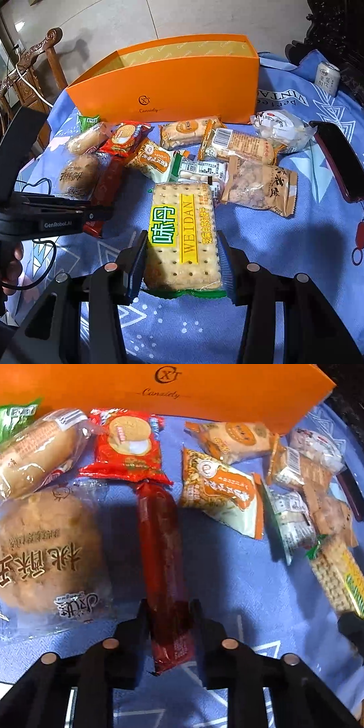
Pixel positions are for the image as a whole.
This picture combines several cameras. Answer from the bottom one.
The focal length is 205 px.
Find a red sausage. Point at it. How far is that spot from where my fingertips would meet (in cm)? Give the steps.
Where the fingertips would meet: at (169, 608), depth ≈ 13.1 cm
Red sausage: at (162, 549), depth ≈ 11.4 cm
Forward = object depth - fingertip depth = 11.4 - 13.1 = -1.7 cm
Right of the fingertips ≈ -0.3 cm
Down from the fingertips ≈ -3.8 cm
Straight-line distance = √(forward² + right² + down²) = √((-1.7)² + (-0.3)² + (-3.8)²) = 4.2 cm
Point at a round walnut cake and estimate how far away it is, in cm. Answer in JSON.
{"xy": [47, 553], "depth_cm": 9.4}
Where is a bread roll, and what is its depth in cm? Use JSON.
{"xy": [30, 453], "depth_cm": 8.4}
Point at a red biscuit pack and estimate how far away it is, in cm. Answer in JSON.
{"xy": [126, 447], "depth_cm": 12.3}
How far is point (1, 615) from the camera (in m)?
0.102
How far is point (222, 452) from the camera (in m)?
0.149
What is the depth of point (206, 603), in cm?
13.8
